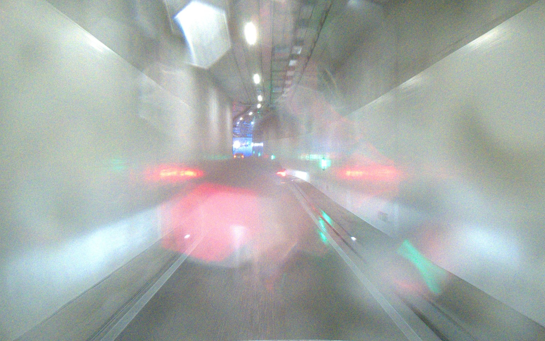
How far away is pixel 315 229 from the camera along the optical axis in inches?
452

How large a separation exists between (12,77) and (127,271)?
3.55 metres

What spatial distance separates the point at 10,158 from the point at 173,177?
669 cm

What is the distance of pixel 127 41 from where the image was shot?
7.27 m

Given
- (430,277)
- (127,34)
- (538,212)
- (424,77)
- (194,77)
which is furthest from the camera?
(194,77)

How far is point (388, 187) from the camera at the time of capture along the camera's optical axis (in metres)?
10.4

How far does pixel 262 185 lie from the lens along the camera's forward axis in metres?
23.0

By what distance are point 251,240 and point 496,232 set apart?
534 cm

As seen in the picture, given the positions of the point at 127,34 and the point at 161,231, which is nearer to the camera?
the point at 127,34

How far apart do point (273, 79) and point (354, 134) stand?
6.77m

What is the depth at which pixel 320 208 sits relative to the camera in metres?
16.1

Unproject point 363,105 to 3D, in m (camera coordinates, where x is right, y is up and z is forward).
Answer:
(2.58, 1.76, 13.11)

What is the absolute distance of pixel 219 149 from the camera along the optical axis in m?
20.7

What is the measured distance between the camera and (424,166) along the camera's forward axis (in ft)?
26.1

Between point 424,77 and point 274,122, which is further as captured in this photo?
point 274,122

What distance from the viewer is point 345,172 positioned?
53.0 ft

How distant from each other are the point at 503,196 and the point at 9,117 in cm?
508

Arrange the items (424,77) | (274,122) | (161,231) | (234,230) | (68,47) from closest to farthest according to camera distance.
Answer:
(68,47) < (424,77) < (161,231) < (234,230) < (274,122)

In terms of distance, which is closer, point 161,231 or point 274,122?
point 161,231

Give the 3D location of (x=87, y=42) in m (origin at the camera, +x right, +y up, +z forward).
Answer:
(-2.22, 1.46, 5.59)

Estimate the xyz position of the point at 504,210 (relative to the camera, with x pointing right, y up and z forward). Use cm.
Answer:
(264, -43, 526)

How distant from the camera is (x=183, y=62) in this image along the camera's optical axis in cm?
1221

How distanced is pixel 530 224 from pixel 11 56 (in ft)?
16.8
